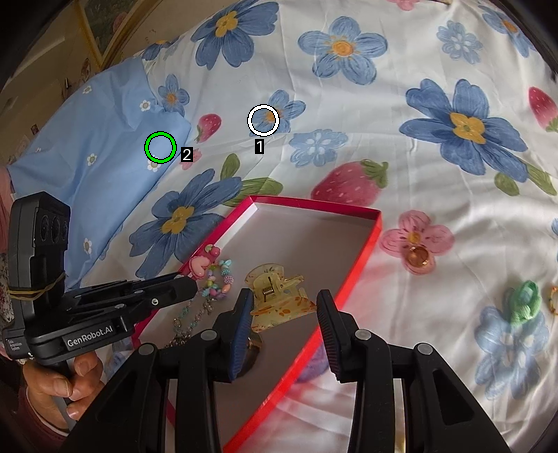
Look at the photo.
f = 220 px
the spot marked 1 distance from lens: 46 centimetres
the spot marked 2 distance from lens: 54 centimetres
